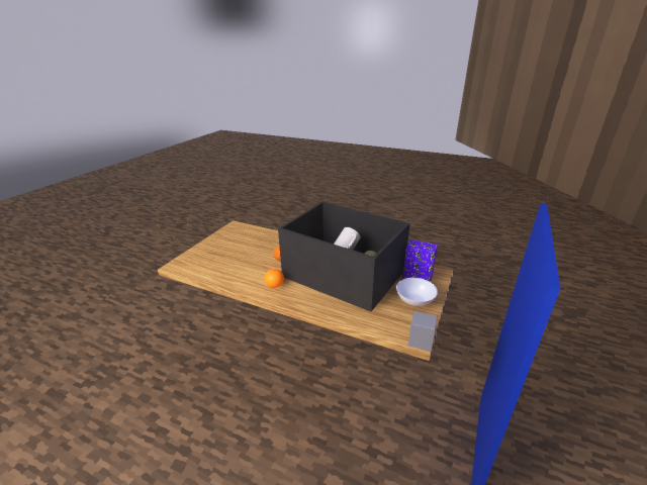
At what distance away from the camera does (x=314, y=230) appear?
61.53 inches

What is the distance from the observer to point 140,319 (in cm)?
228.1

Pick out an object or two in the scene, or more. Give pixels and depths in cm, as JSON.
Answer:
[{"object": "bowl", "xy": [417, 291], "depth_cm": 135.3}, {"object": "box", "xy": [420, 260], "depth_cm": 136.2}]

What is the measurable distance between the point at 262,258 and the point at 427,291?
2.315 ft

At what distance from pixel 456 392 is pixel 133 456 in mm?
1490

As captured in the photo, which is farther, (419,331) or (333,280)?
(333,280)

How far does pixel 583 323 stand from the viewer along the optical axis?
2.20m

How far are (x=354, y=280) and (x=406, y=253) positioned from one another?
0.26 meters

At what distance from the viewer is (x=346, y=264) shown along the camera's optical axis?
4.063 ft

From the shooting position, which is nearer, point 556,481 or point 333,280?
point 333,280

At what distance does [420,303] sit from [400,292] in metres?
0.10

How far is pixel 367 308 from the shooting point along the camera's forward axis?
1.27 metres

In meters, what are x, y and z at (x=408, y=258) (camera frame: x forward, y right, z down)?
(1.378, 0.325, 0.060)

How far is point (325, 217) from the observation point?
1.59 m

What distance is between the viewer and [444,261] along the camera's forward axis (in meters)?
2.83

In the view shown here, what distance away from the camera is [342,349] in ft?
6.72

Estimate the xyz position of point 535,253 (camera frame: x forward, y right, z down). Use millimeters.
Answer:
(1136, 664, 33)

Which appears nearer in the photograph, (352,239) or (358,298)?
(358,298)
